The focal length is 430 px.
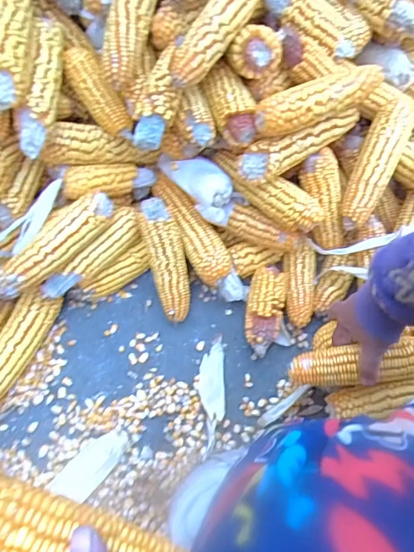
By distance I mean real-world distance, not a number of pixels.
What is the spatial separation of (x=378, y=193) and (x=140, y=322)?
1.215ft

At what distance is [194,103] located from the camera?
1.729 feet

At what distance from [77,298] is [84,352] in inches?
2.93

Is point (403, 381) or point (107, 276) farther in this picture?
point (107, 276)

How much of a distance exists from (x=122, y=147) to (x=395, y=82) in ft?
1.314

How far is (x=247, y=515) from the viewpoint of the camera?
6.40 inches

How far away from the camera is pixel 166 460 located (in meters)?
0.531

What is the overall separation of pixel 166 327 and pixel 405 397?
1.037 feet

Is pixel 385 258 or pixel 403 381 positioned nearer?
pixel 385 258

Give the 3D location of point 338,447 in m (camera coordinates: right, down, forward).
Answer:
(0.056, 0.073, 0.183)

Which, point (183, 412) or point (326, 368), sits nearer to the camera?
point (326, 368)

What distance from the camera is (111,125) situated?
21.39 inches

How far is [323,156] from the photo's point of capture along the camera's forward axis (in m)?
0.559

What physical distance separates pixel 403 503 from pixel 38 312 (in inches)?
19.44

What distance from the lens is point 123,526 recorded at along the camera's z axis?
9.78 inches

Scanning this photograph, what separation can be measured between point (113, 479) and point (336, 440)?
404 millimetres

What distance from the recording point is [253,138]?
52.8cm

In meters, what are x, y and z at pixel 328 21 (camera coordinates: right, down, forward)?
(0.155, -0.324, 0.547)

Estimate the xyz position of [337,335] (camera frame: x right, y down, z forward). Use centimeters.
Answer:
(16.3, 7.4, 53.4)

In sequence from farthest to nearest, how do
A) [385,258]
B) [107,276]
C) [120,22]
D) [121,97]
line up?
[107,276]
[121,97]
[120,22]
[385,258]

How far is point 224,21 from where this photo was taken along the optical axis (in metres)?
0.484

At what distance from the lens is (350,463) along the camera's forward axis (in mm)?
171

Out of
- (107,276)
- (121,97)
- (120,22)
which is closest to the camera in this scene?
(120,22)
